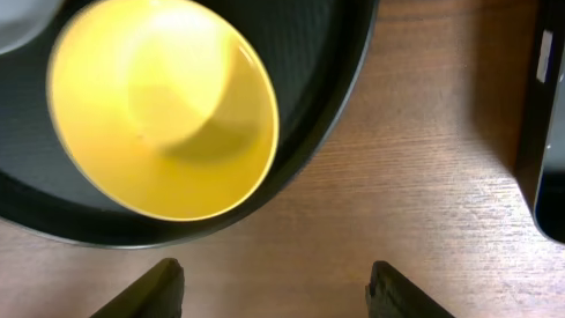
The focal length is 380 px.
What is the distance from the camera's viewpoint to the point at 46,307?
34.5cm

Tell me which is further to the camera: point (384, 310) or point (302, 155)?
point (302, 155)

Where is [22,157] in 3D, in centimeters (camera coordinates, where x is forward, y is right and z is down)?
(26.7, -19.0, -0.1)

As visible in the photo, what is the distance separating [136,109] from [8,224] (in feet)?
0.584

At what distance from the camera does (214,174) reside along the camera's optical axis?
23.2 centimetres

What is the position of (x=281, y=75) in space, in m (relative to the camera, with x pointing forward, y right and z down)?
(0.215, -0.001, -0.048)

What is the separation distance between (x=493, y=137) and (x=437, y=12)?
3.16 inches

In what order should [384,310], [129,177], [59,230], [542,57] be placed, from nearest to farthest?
[384,310]
[542,57]
[129,177]
[59,230]

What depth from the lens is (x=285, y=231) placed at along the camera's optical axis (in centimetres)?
26.9

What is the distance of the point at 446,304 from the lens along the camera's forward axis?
27.9cm

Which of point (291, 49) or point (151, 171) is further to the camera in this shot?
point (151, 171)

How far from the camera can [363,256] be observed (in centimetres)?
27.0

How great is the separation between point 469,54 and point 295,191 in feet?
0.430

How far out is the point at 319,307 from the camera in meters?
0.297

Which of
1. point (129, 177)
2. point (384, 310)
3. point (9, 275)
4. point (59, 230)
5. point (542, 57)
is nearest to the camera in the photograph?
point (384, 310)

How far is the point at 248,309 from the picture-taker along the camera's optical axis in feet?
1.013

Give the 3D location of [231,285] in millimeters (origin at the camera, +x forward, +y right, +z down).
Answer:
(300, -40, 99)

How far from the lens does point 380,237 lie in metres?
0.261

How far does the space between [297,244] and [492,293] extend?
0.460ft

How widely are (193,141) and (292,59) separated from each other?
0.267ft

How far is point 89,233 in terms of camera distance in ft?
0.899

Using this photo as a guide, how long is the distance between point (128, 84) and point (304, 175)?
0.123 m

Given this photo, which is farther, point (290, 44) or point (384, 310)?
point (290, 44)
